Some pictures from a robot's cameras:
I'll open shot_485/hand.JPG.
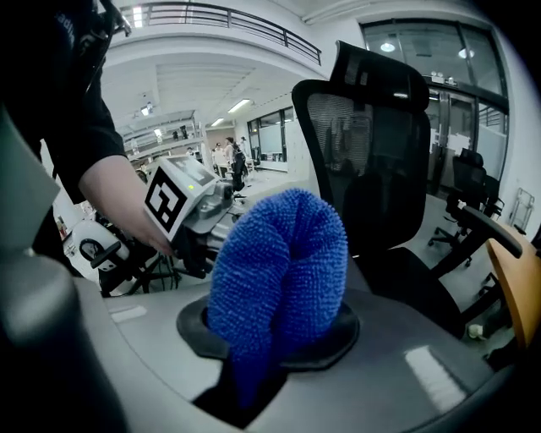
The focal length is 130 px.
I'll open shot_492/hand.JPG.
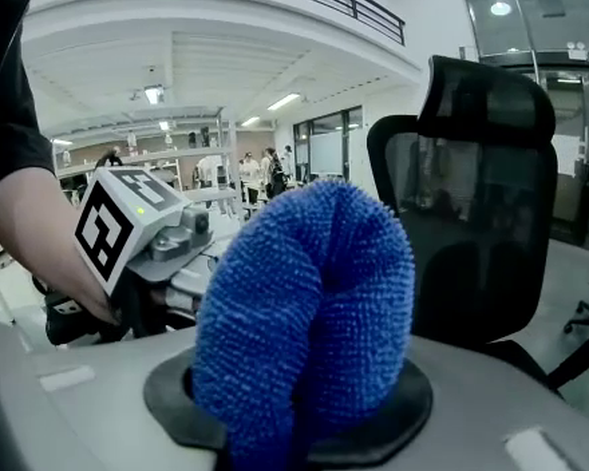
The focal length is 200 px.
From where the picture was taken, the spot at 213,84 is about 298 centimeters away.
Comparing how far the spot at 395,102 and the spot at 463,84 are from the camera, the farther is the spot at 395,102.
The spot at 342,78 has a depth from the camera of 319 centimeters.
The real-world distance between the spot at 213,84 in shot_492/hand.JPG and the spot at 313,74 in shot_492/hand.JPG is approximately 186 centimeters.
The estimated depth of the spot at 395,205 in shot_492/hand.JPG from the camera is 38 centimeters.
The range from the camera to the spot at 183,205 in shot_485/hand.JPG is 11 centimeters.
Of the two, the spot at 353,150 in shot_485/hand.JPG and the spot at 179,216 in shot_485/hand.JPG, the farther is the spot at 353,150 in shot_485/hand.JPG.
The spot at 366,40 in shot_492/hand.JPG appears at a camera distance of 190 centimeters.
